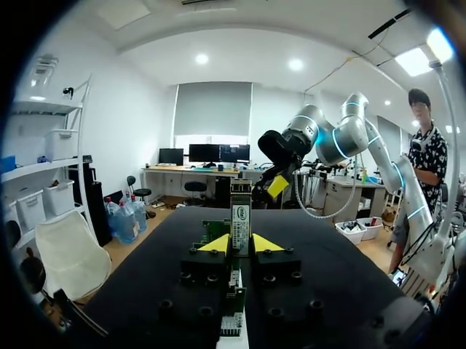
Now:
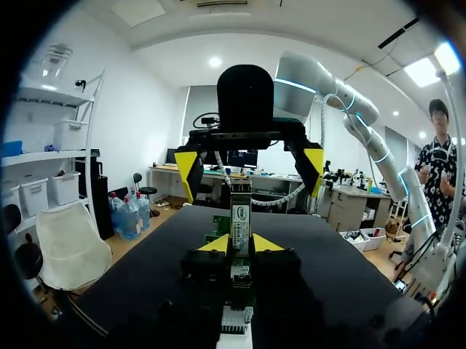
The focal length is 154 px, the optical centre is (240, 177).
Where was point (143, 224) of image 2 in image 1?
[139, 226]
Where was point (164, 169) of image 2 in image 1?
[157, 170]
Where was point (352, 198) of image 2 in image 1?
[346, 188]
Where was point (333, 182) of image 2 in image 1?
[326, 173]
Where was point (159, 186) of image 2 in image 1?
[153, 187]
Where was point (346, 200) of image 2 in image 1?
[341, 191]
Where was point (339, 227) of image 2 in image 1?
[335, 218]
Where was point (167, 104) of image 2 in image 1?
[157, 104]
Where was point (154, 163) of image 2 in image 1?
[147, 165]
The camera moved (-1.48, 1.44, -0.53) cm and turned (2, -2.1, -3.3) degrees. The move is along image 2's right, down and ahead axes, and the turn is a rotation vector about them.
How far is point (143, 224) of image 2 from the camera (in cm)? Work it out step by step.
Match in image 1: (139, 226)
Lens distortion: too large to triangulate
Depth: about 159.6 cm
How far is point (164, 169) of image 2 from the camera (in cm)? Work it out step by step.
Match in image 1: (157, 170)
Lens distortion: too large to triangulate
Depth: about 250.6 cm
